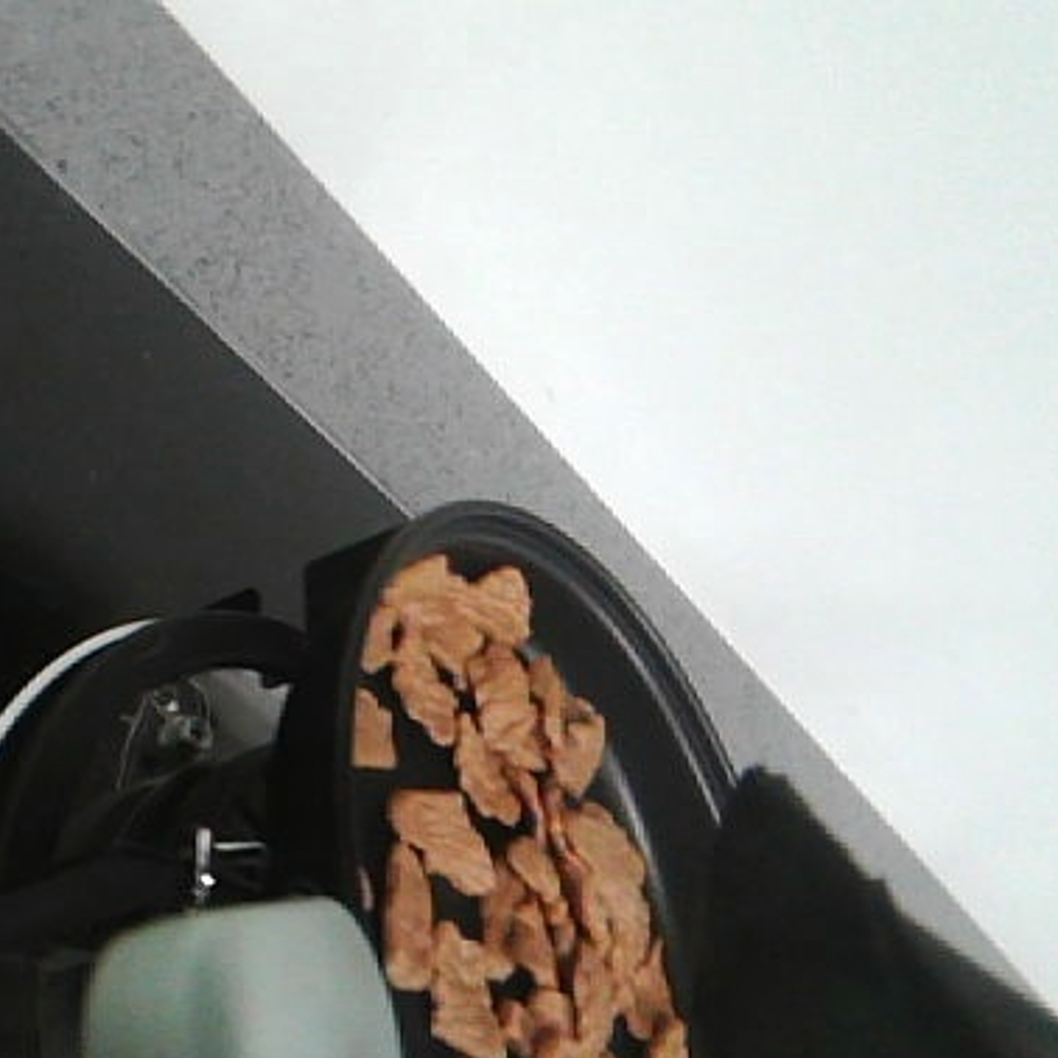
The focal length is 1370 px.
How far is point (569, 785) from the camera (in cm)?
30.0
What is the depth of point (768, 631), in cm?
60.8
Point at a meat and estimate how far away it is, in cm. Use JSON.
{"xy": [429, 818], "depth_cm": 25.5}
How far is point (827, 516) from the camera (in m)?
0.543
